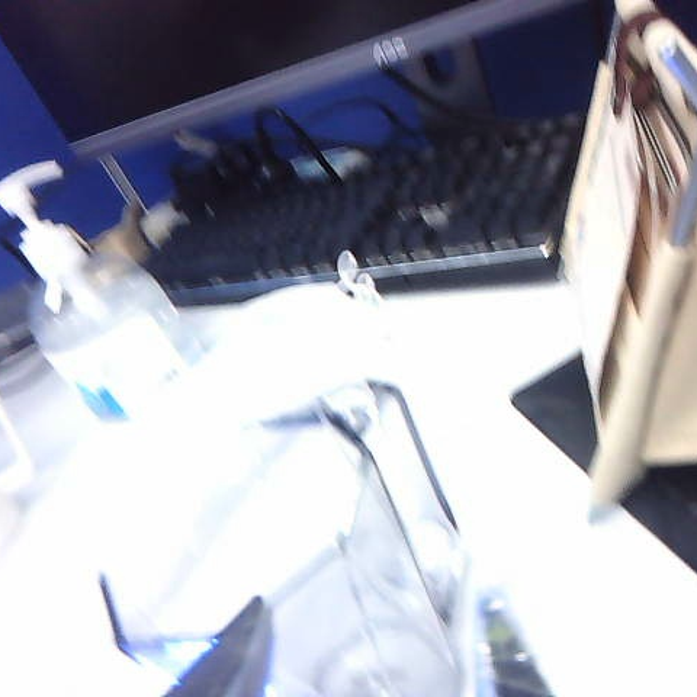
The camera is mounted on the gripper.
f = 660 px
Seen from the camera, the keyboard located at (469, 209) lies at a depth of 0.439m.
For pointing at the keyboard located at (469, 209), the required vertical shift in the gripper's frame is down.
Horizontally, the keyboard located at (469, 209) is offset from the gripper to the right.
